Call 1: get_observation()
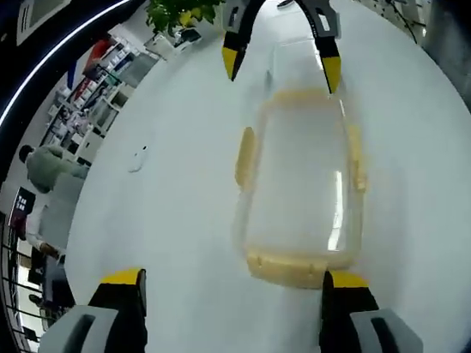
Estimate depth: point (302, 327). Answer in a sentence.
It's about 9.7 centimetres away.
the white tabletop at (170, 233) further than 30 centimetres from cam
no
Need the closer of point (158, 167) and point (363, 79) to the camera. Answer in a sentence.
Point (363, 79) is nearer the lens.
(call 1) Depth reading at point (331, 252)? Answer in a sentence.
I'd say 11.7 centimetres.
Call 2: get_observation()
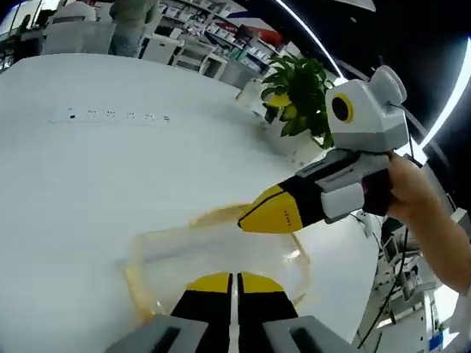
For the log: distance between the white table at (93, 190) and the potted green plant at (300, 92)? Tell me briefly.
Straight line: 50.7 centimetres.
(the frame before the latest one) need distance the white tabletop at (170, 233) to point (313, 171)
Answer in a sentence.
It's about 17.8 centimetres.
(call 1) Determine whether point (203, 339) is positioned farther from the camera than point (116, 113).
no
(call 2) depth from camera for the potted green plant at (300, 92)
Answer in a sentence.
I'd estimate 43.8 centimetres.
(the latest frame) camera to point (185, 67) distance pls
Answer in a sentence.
It's roughly 244.2 centimetres from the lens.
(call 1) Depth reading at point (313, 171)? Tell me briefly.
Approximately 15.4 centimetres.
